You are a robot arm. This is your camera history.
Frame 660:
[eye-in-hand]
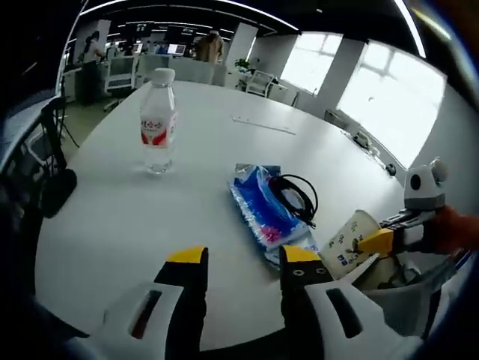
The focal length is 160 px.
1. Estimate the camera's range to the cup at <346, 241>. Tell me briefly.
15.4 centimetres or so.
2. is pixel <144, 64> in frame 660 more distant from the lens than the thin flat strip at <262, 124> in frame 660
yep
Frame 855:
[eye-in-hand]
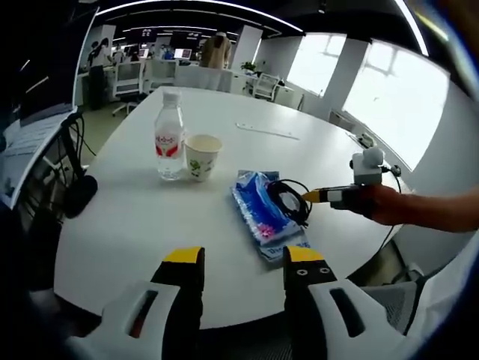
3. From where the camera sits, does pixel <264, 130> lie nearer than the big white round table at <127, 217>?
nope
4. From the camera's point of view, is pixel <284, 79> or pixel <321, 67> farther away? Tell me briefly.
Pixel <284, 79> is the more distant one.
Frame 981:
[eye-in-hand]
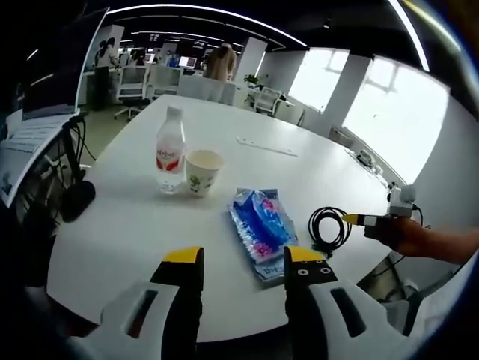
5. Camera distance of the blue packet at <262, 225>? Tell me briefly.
It's about 27.5 centimetres away.
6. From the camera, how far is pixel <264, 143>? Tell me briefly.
About 67.5 centimetres.
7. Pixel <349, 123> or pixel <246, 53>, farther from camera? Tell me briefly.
Pixel <246, 53> is the farther one.
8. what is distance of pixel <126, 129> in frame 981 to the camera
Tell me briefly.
That's 42.0 centimetres.
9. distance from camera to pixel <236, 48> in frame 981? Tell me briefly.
Roughly 487.8 centimetres.
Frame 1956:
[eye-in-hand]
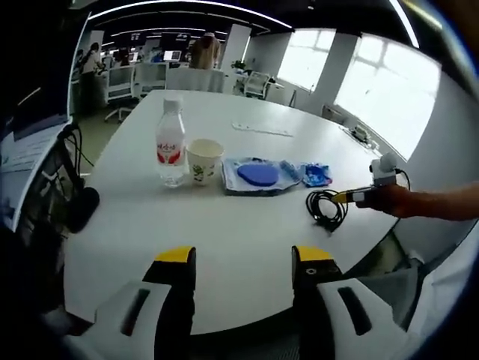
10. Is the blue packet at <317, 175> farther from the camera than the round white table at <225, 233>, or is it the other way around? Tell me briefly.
The blue packet is farther.
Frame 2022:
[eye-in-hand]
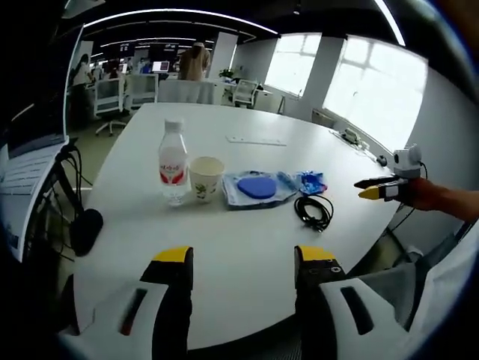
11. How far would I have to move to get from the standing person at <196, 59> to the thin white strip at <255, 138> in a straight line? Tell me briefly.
About 236.9 centimetres, straight-line.
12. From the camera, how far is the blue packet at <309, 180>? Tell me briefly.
Maybe 48.8 centimetres.
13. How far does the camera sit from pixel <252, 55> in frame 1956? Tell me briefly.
Looks like 495.1 centimetres.
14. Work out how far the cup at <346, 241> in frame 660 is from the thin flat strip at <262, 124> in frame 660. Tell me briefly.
52.9 centimetres
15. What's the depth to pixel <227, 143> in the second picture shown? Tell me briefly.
It's 47.3 centimetres away.
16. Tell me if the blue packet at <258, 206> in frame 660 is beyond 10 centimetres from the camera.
yep
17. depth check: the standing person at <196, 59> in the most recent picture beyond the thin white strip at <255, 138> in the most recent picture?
yep
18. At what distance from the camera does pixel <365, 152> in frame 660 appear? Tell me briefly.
The depth is 118.1 centimetres.
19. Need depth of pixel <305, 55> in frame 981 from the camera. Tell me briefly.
347.0 centimetres or so.
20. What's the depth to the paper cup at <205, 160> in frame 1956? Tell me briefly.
Maybe 27.9 centimetres.
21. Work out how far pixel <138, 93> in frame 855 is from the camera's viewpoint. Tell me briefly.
Pixel <138, 93> in frame 855 sits about 172.0 centimetres away.
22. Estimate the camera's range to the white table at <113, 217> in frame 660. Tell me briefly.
The white table at <113, 217> in frame 660 sits about 16.2 centimetres away.
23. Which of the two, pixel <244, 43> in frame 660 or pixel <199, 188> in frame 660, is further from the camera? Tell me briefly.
Pixel <244, 43> in frame 660 is further.
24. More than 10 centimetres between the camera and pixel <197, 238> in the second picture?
yep
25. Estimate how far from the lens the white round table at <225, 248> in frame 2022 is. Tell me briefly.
26.2 centimetres, roughly.
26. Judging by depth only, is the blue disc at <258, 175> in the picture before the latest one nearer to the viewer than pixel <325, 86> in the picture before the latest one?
yep
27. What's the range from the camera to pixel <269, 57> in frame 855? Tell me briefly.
About 477.0 centimetres.
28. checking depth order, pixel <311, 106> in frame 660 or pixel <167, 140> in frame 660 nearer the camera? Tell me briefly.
Pixel <167, 140> in frame 660 is nearer.
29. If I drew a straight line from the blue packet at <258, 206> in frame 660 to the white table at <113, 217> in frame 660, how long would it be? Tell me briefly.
Around 22.3 centimetres.
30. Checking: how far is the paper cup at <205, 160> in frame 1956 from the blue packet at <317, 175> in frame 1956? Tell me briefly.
~35.5 centimetres
